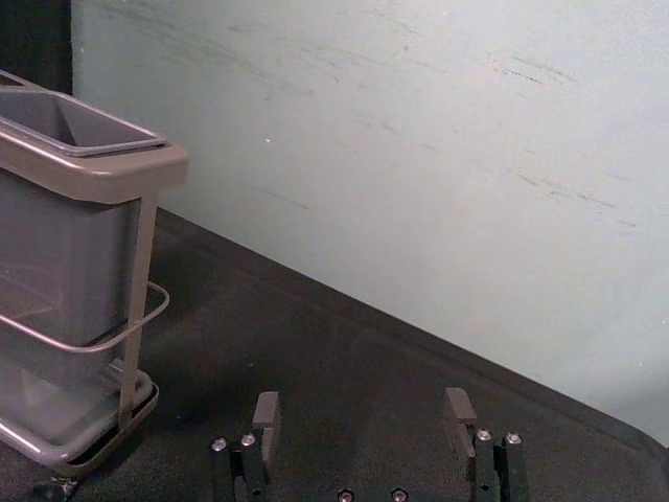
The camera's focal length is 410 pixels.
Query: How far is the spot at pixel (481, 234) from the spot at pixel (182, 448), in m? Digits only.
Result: 0.558
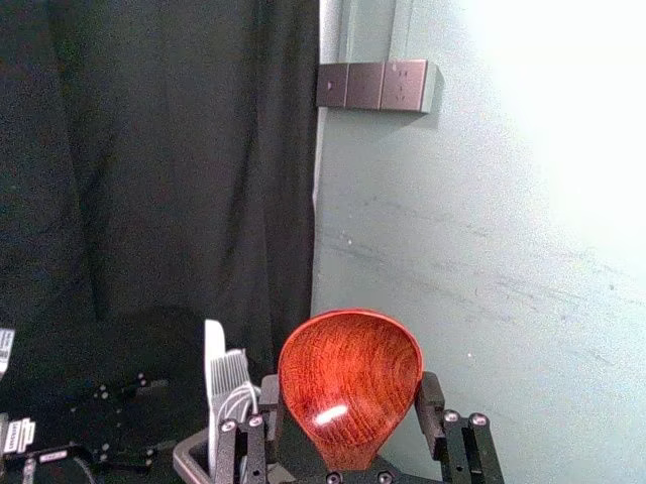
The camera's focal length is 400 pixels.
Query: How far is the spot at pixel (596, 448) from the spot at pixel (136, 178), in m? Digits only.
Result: 0.935
